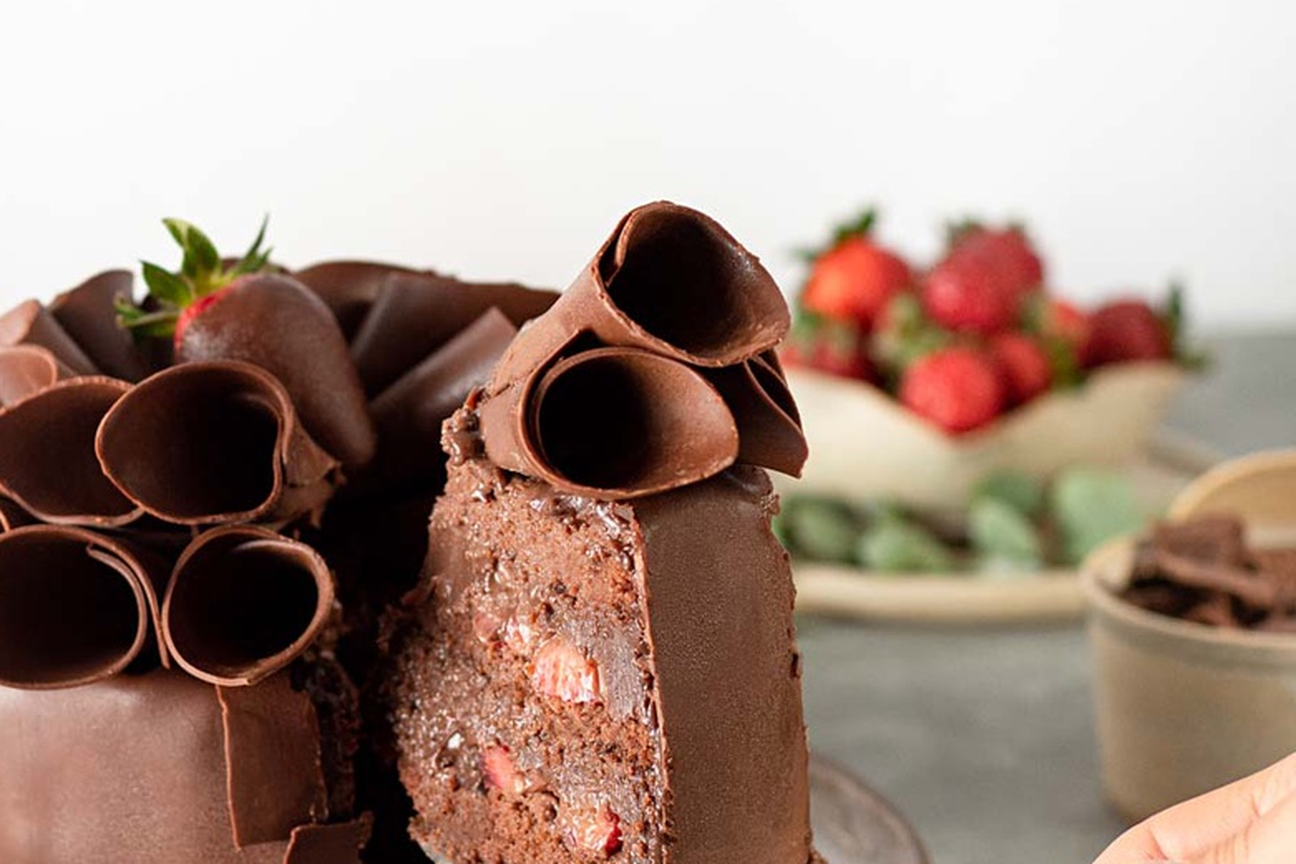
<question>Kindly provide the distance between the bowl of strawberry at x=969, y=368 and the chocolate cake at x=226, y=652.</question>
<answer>I'd say 0.522 meters.</answer>
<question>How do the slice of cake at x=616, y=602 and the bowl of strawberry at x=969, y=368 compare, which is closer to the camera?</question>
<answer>It looks like the slice of cake is nearer.</answer>
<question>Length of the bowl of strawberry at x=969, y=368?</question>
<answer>About 0.147 meters, I think.</answer>
